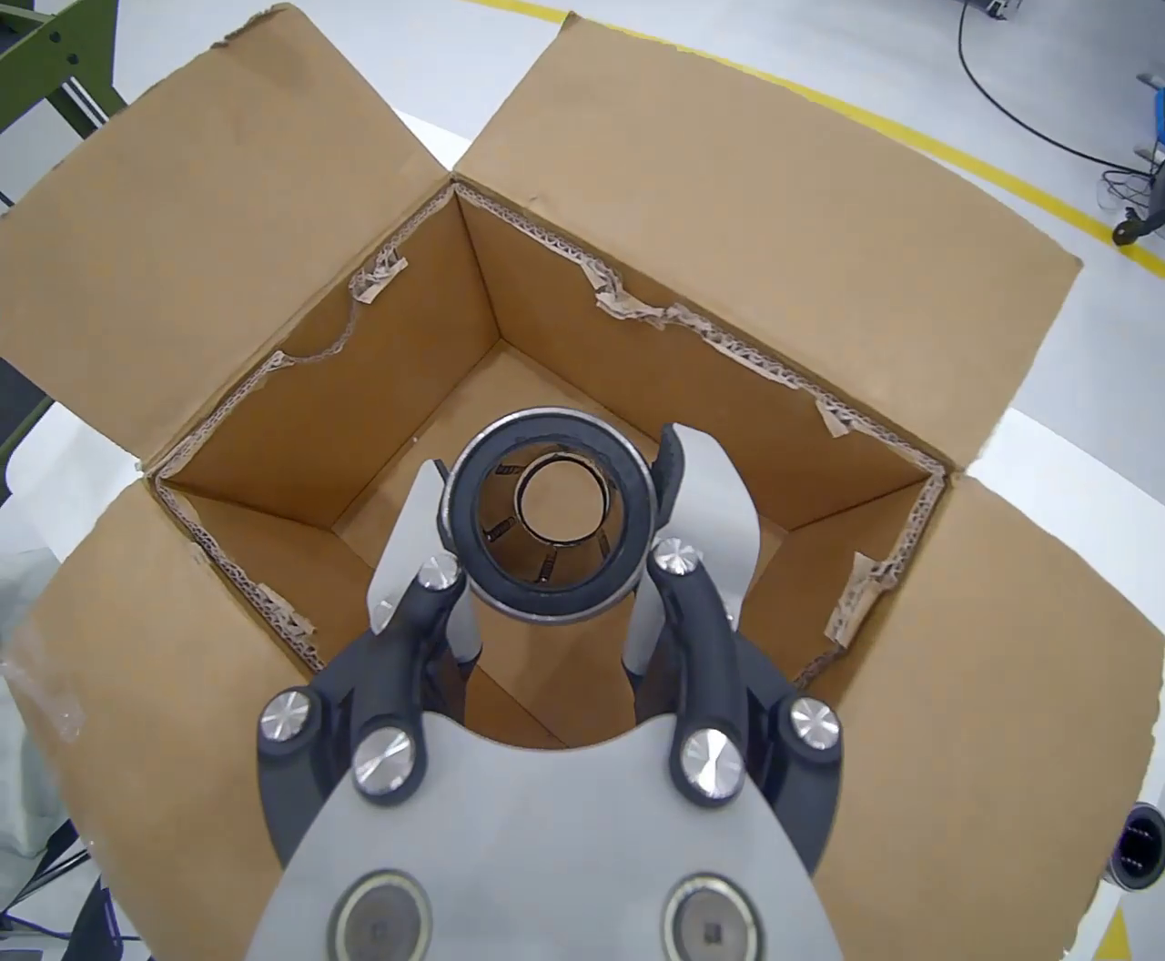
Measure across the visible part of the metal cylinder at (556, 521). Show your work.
Physical span ≈ 4.8 cm
Edges: (495, 422), (609, 606)
Span in pixels = √((609 - 495)² + (606 - 422)²) = 216 px
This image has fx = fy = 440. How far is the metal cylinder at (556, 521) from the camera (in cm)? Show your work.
Depth = focal length × physical span / span in pixels = 440 × 4.8 / 216 = 9.8 cm
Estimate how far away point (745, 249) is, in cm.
20.6
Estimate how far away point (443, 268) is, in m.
0.281
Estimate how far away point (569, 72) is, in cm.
23.9
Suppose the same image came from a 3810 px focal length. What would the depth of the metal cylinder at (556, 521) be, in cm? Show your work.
Depth = focal length × physical span / span in pixels = 3810 × 4.8 / 216 = 84.7 cm
